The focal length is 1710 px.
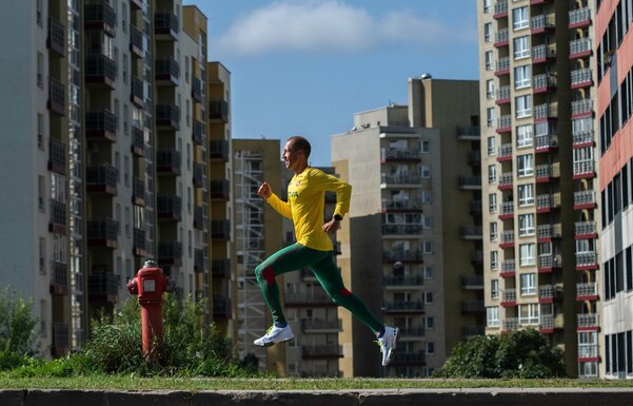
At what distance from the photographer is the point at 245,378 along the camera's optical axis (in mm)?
20361

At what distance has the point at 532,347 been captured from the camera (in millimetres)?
42036

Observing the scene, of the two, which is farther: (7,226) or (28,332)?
(7,226)

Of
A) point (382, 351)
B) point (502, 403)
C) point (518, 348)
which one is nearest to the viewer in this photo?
point (502, 403)

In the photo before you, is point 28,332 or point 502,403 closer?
point 502,403

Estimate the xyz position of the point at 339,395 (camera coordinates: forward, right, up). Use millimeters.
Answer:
(15767, 214, -1782)

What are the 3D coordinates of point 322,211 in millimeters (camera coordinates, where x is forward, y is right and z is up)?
(17625, 65, -87)

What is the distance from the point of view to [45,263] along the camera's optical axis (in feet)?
255

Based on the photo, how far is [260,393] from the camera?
1594 cm

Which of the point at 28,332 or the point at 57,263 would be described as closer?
the point at 28,332

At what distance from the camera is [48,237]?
257 feet

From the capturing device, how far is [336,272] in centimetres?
1797

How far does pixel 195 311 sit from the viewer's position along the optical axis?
73253 millimetres

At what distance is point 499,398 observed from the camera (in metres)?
15.4

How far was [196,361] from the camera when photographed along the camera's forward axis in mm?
21517

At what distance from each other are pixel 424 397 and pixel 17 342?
48.9 m

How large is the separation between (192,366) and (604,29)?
50335 millimetres

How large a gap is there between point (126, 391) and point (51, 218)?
63.7 meters

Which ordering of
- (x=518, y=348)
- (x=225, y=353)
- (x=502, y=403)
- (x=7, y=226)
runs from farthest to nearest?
(x=7, y=226) → (x=225, y=353) → (x=518, y=348) → (x=502, y=403)

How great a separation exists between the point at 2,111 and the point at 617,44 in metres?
28.7

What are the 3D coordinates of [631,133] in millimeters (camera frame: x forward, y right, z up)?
(57876, 10688, 2359)

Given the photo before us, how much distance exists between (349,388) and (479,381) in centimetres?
185

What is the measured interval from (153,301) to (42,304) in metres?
58.1
